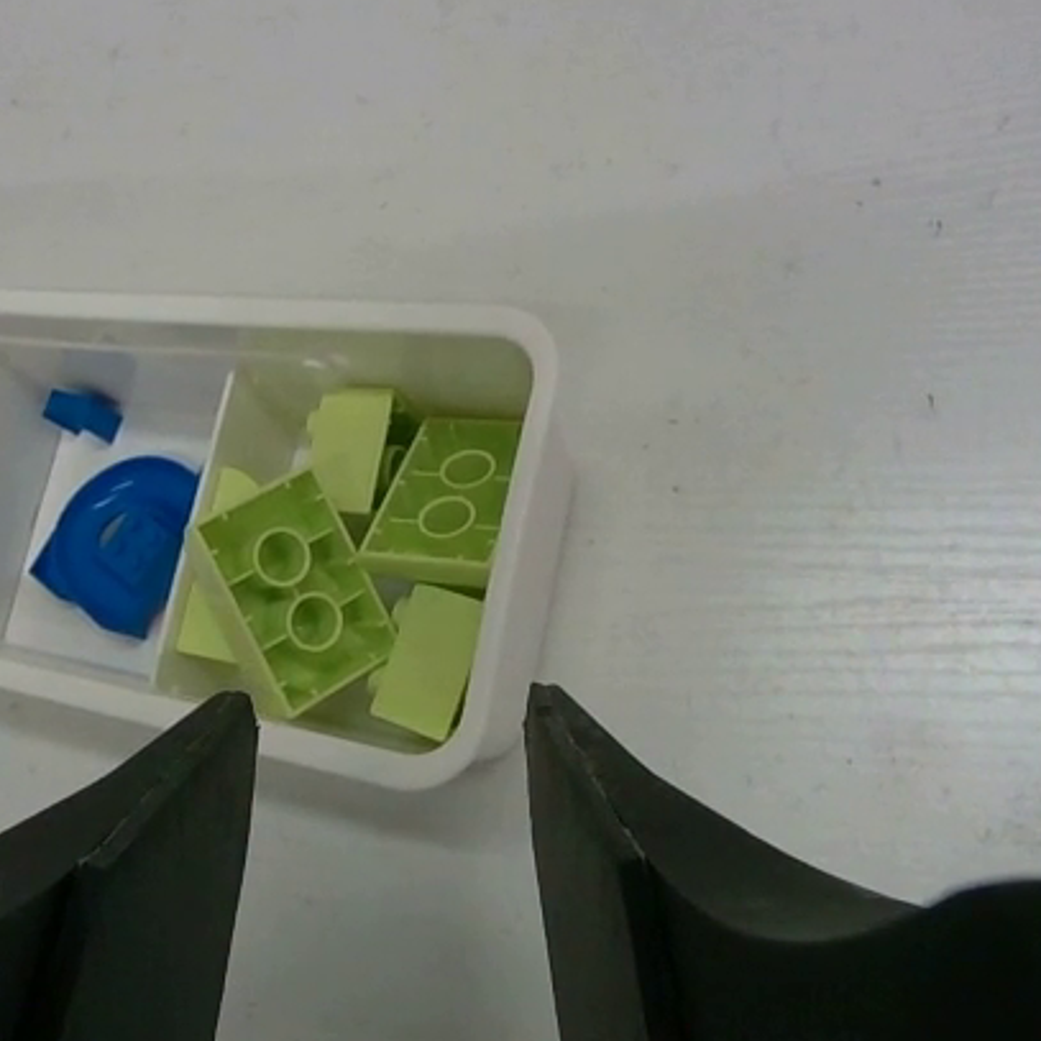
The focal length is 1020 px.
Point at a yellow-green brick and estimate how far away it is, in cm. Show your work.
Position in the image: (287, 597)
Edges: (243, 502), (338, 691)
Span in the image = √((338 - 243)² + (691 - 502)²) = 212 px
Actual span ≈ 4.6 cm
Distance = focal length × actual span / span in the image = 1020 × 4.6 / 212 = 22.1 cm
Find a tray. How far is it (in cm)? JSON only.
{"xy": [528, 507], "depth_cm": 19.4}
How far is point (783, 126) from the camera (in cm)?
25.8
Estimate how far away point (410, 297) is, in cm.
28.8
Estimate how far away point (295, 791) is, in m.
0.266
